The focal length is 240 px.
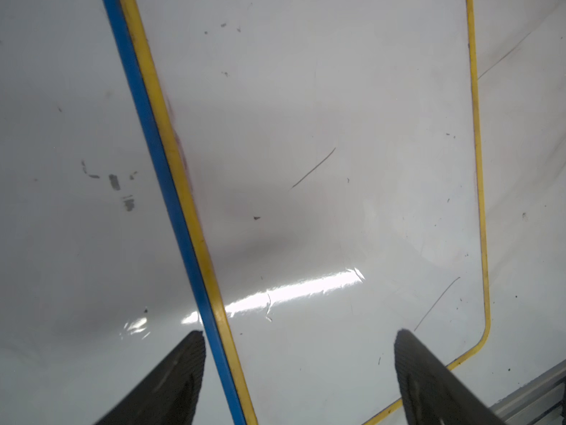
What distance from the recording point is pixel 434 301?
0.18 metres

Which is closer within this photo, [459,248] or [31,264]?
[31,264]

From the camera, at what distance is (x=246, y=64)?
0.401 ft

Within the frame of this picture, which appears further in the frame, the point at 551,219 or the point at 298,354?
the point at 551,219

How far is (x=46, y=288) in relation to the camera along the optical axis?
0.11 metres

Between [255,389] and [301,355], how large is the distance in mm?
32

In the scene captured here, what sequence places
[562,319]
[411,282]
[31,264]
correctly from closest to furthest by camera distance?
[31,264] < [411,282] < [562,319]

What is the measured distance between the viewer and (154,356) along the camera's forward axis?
128 millimetres

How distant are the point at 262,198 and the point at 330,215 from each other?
4.3 cm

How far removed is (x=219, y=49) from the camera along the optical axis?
118mm

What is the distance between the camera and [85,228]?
0.371ft

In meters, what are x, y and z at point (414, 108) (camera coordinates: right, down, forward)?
(0.089, -0.065, 0.155)

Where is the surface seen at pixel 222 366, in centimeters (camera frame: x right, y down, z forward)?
(-3.3, 8.0, 13.9)

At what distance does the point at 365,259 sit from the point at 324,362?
69mm

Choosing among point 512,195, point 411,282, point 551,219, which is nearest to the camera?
point 411,282

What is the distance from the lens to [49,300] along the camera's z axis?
0.11m

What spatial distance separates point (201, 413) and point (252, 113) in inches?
6.10

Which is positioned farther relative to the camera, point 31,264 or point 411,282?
point 411,282

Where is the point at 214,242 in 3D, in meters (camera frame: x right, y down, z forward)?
(-0.035, 0.015, 0.129)

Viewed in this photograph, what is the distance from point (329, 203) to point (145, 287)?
0.344 ft

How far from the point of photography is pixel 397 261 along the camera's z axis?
0.17m

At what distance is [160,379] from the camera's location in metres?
0.07

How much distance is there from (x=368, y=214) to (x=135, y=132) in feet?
0.43
